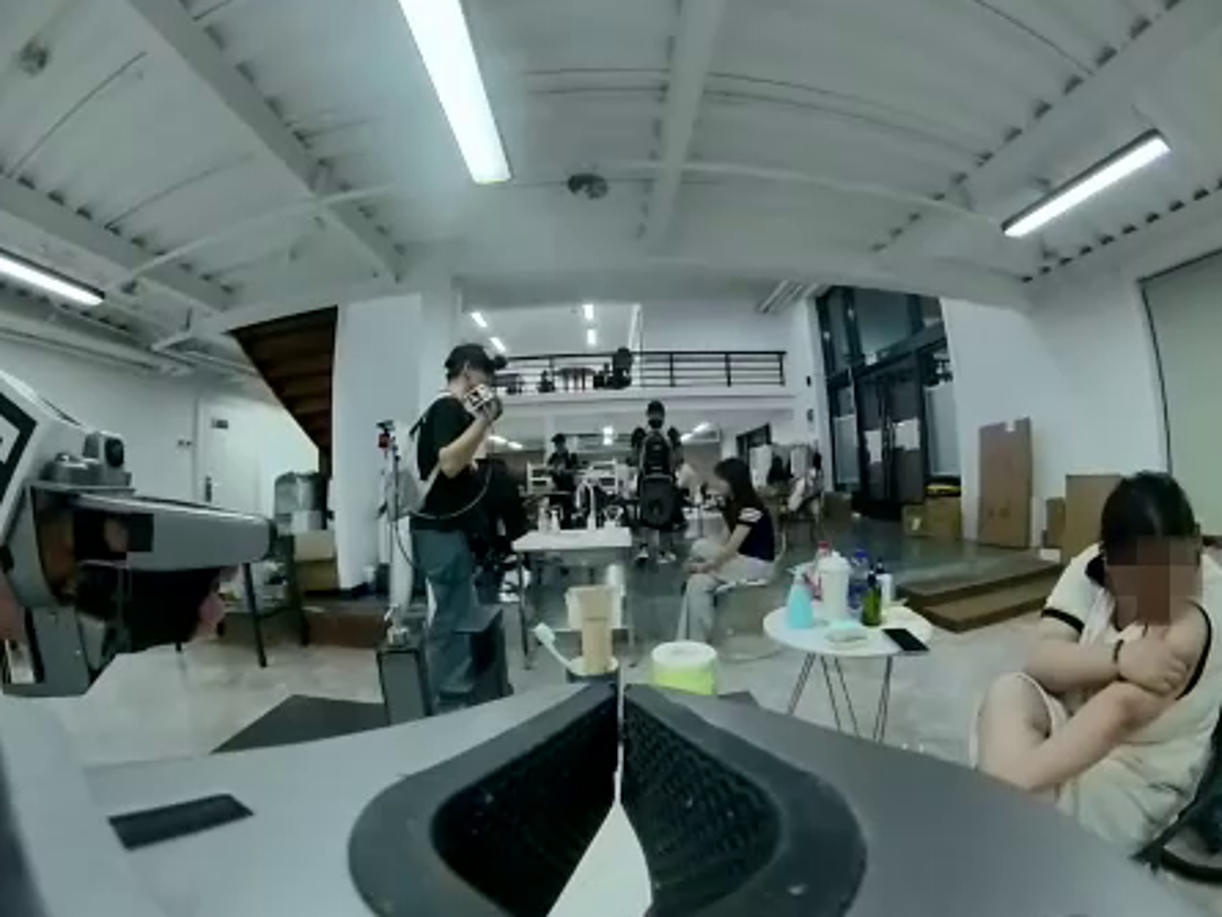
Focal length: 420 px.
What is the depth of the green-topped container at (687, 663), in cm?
58.4
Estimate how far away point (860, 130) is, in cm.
158.9
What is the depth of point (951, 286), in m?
2.807
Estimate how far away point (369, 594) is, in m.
2.949
